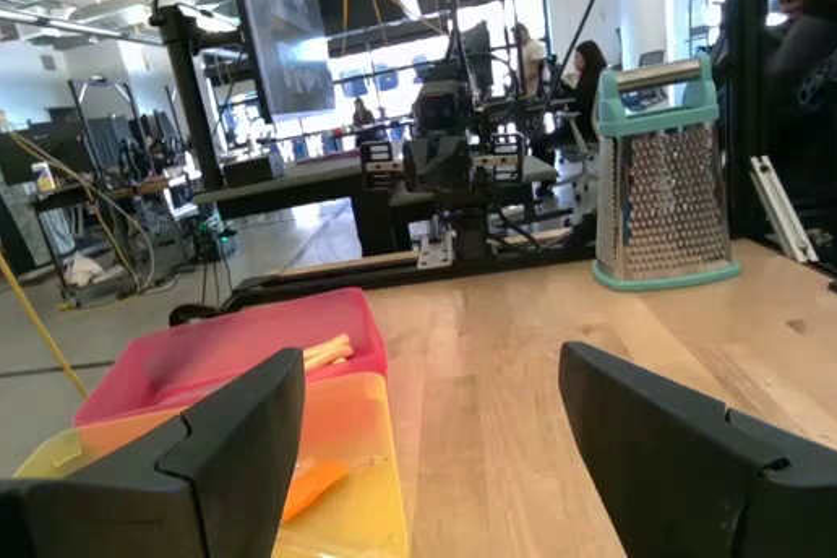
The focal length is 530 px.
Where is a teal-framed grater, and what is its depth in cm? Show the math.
Pixel: (664, 242)
Edge pixels: (639, 68), (668, 287)
Span in the image = √((668 − 639)² + (287 − 68)²) = 221 px
True span ≈ 24.5 cm
Depth = focal length × true span ÷ span in the image = 530 × 24.5 ÷ 221 = 58.8 cm
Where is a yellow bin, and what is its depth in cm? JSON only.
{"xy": [351, 524], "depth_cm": 34.2}
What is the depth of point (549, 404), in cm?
42.7
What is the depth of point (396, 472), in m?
0.37
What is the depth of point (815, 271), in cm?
55.9
